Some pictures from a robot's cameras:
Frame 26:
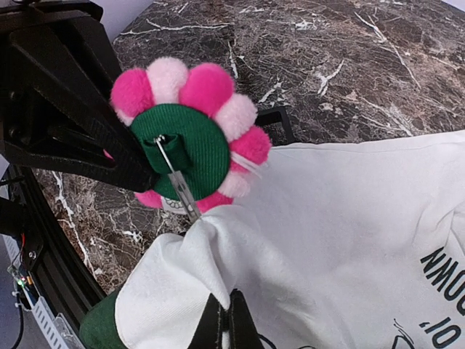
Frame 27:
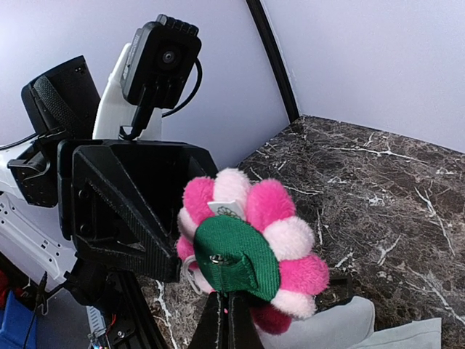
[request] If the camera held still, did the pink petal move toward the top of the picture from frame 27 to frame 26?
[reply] yes
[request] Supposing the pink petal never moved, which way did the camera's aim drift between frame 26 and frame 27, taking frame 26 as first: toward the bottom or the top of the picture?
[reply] the top
